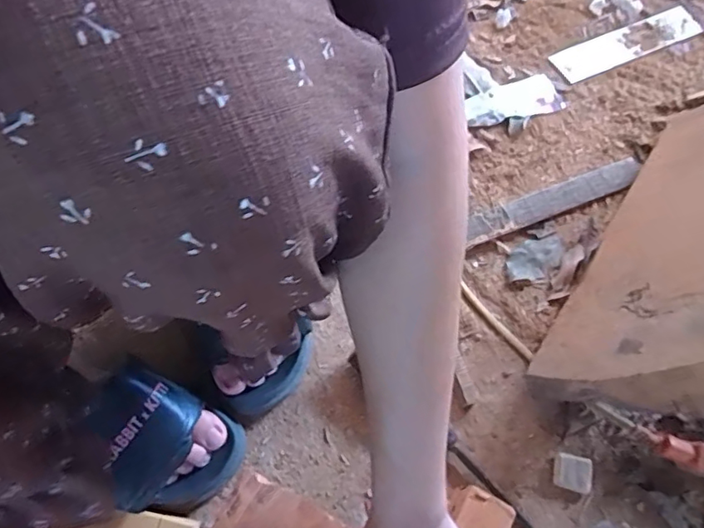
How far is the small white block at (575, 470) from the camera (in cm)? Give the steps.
Endpoints: (573, 454), (573, 492)
True span ≈ 3.5 cm
Span in pixels = 492 − 454 = 38 px
Focal length ≈ 540 px
Distance = focal length × true span / span in pixels = 540 × 3.5 / 38 = 49.7 cm
